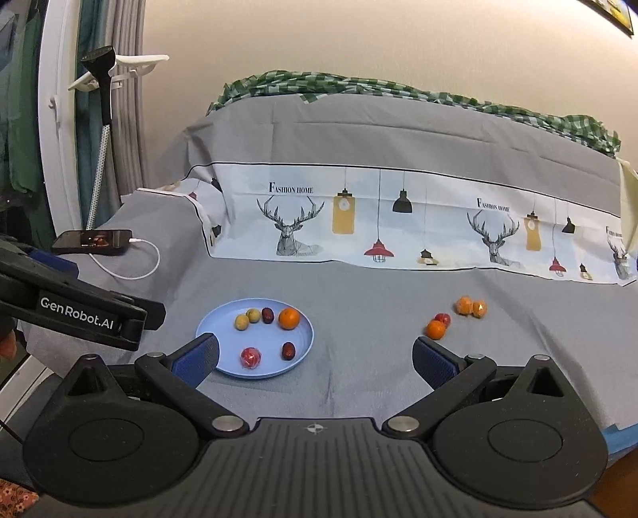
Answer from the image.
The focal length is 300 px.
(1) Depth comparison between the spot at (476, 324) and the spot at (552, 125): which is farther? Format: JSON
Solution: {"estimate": "spot at (552, 125)"}
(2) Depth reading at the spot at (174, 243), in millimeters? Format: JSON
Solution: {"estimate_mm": 572}
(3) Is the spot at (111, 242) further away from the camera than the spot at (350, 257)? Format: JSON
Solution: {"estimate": false}
